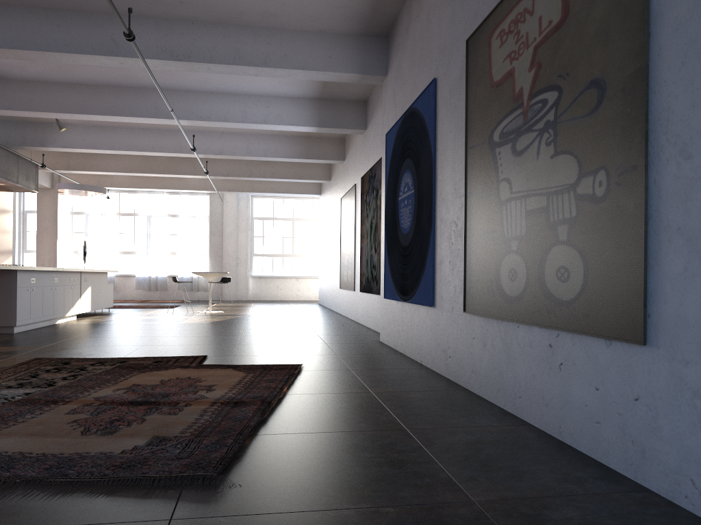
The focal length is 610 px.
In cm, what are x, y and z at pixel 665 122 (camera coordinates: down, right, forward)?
(-60, 114, 238)

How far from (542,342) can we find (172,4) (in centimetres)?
597

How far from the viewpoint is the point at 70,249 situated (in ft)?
67.5

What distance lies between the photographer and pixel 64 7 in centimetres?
708

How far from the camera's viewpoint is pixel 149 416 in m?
3.49

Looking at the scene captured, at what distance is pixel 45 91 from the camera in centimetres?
978

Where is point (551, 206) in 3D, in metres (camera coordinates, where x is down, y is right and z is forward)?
(-0.38, 0.95, 3.29)

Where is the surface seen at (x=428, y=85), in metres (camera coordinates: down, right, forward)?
(-1.81, 0.49, 5.78)

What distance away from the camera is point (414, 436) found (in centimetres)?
324

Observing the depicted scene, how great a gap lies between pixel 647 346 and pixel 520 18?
2.25 m

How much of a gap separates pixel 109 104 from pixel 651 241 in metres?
9.68

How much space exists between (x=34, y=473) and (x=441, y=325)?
346 cm

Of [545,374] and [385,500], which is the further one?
[545,374]

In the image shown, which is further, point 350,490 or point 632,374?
point 632,374

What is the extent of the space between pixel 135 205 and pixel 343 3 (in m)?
16.2

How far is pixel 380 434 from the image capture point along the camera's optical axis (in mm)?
3270

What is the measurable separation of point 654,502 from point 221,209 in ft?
66.9

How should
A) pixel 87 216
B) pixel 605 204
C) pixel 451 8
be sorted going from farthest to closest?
1. pixel 87 216
2. pixel 451 8
3. pixel 605 204

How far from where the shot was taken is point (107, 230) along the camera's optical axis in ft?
67.9

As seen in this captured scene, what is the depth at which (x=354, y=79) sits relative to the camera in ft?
26.3

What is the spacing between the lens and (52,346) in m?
7.16

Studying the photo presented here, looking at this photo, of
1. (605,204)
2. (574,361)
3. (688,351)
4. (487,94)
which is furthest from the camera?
(487,94)

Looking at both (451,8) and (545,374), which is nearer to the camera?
(545,374)
